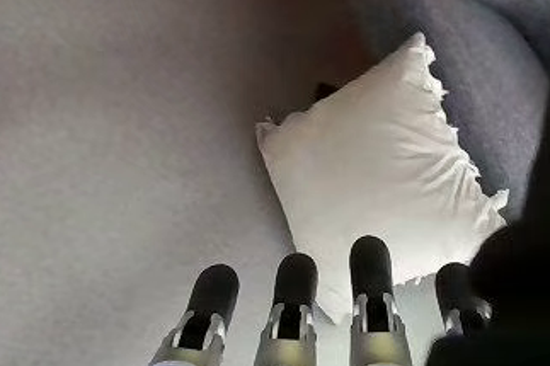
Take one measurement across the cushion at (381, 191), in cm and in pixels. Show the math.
Physical span ≈ 37.4 cm
Endpoints: (332, 95), (425, 275)
Span in pixels = sqrt((425 - 332)^2 + (275 - 95)^2) = 203 px
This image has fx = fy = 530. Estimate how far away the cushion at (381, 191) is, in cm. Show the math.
Depth = focal length * physical span / span in pixels = 530 * 37.4 / 203 = 97.6 cm
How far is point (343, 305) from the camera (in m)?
1.029
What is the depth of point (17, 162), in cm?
77.6
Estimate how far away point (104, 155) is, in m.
0.872
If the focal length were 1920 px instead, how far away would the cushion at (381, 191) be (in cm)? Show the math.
Depth = focal length * physical span / span in pixels = 1920 * 37.4 / 203 = 353.7 cm
